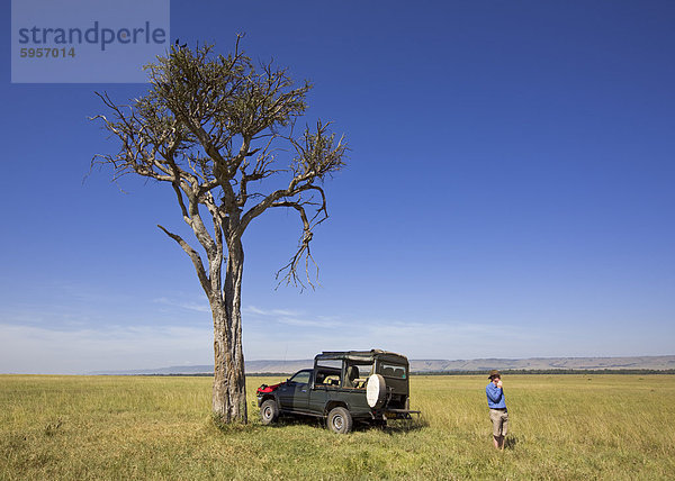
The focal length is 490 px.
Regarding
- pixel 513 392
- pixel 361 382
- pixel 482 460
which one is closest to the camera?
pixel 482 460

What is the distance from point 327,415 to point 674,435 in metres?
9.98

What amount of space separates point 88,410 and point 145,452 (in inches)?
425

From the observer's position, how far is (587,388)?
55.0 m

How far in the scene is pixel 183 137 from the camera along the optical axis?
1730 centimetres

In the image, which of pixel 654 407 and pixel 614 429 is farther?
pixel 654 407

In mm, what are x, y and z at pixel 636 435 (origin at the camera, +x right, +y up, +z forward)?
(8544, -5584, 13922)

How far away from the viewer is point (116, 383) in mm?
48062

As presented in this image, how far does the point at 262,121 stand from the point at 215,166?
2.23 meters

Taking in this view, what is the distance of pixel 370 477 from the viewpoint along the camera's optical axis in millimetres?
8992

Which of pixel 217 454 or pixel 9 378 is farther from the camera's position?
pixel 9 378

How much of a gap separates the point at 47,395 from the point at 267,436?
21218 millimetres

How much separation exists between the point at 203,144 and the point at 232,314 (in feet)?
18.5

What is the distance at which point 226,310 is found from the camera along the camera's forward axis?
52.3 feet

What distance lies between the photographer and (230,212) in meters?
16.8

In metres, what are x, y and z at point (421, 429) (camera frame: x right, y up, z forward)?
(2.62, -5.93, 15.23)

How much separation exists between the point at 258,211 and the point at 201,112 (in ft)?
12.4

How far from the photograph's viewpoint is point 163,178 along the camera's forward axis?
55.0ft

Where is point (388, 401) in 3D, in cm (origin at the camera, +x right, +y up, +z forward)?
(148, -467, 1407)

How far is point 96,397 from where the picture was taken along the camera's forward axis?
26172mm

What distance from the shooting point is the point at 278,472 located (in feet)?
29.8

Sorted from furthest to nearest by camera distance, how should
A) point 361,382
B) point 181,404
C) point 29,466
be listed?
1. point 181,404
2. point 361,382
3. point 29,466
